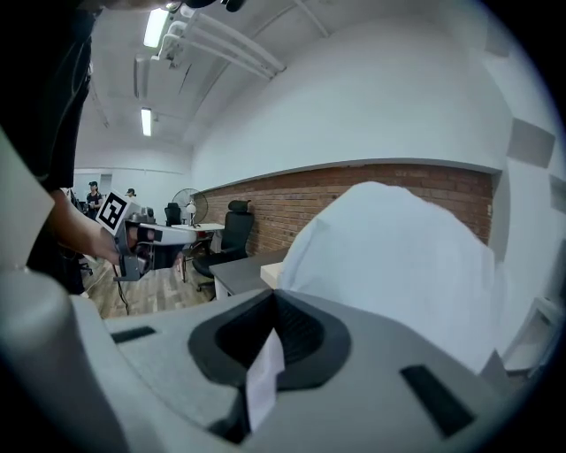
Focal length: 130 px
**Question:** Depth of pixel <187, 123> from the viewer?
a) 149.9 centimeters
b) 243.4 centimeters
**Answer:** b)

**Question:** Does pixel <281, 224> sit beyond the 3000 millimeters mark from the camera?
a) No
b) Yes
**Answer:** a)

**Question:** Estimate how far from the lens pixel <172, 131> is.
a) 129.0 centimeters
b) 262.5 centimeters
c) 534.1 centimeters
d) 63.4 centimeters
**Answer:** b)

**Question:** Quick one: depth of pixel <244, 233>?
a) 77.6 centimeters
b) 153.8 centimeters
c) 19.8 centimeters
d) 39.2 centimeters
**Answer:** b)

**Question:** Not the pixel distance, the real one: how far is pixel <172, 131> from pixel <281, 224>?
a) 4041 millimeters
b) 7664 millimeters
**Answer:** a)

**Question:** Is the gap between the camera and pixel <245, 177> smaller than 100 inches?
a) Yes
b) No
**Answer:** a)

